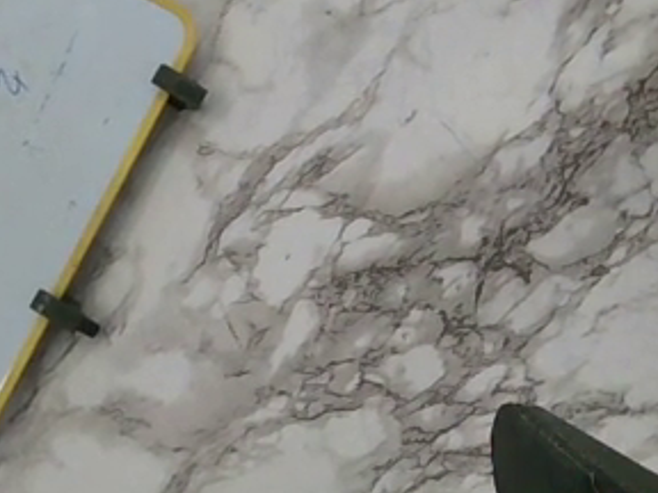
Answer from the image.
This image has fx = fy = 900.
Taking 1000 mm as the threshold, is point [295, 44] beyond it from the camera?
No.
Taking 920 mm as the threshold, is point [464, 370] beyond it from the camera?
No.
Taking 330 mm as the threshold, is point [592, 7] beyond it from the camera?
Yes.
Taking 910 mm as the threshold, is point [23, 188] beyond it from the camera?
No.
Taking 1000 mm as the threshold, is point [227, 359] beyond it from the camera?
No.
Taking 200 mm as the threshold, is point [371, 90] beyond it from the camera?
Yes.
